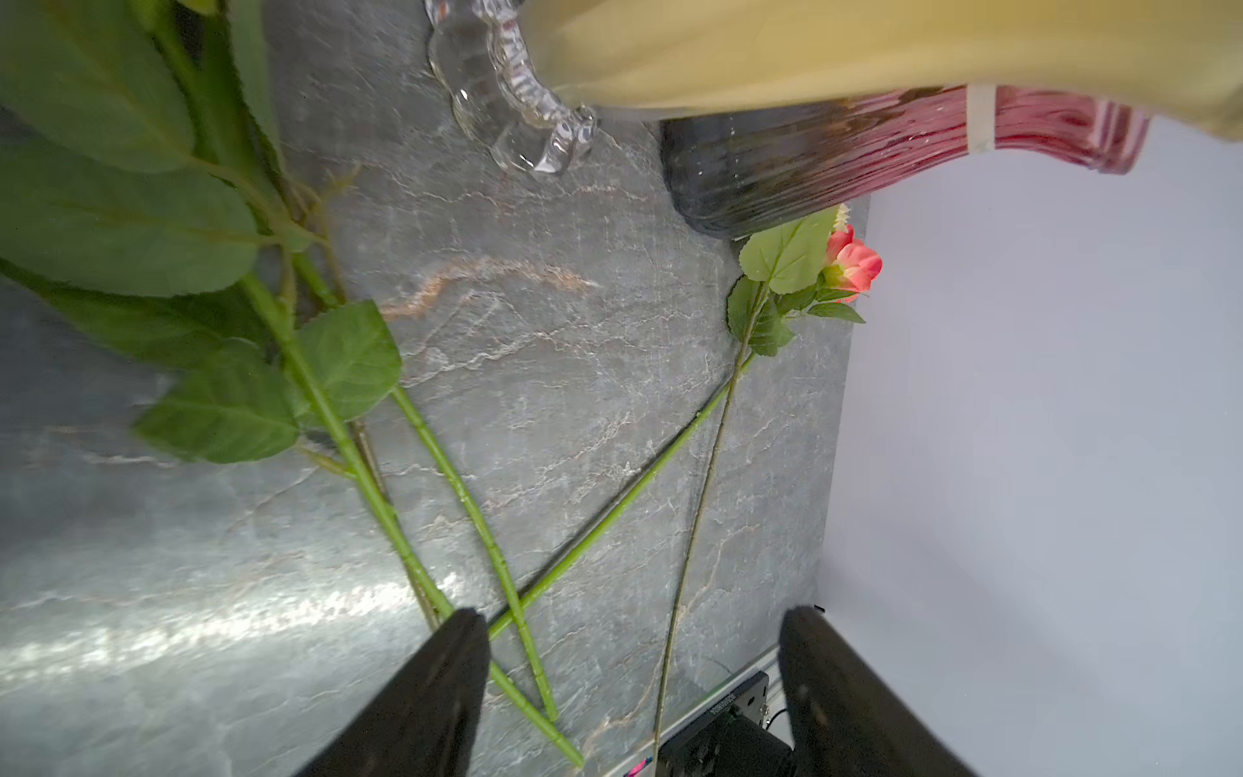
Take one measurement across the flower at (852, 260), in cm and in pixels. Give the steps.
Actual span ≈ 5.6 cm
Edge pixels: (826, 279), (869, 248)
Span in the image = √((869 − 826)² + (279 − 248)²) = 53 px
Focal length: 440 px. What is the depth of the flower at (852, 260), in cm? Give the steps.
Distance from the camera = focal length × actual span ÷ span in the image = 440 × 5.6 ÷ 53 = 46.5 cm
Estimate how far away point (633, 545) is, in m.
0.30
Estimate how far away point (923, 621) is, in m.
0.56
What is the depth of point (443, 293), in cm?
19.1
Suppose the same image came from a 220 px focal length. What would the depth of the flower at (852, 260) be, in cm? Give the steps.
Distance from the camera = focal length × actual span ÷ span in the image = 220 × 5.6 ÷ 53 = 23.2 cm
